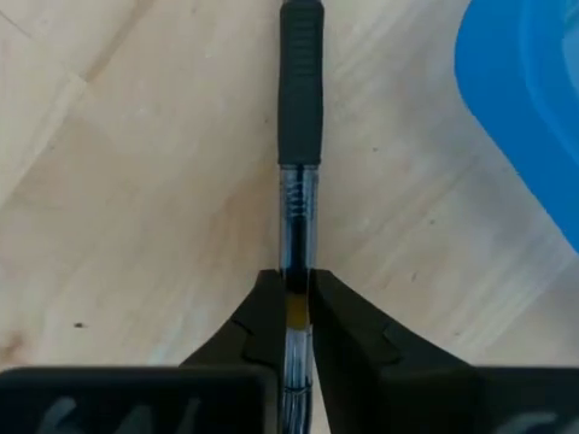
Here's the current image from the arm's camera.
[request] Which one is less deep in the scene, the spot at (366, 347) or the spot at (221, 222)?
[reply] spot at (366, 347)
[request] If I'm looking through this camera, how far away is the spot at (338, 65) in m? Just the number.
[reply] 0.099
[request] Give the depth of the spot at (358, 33) relative to the camera. (Unit: m) Just the number.
[reply] 0.098
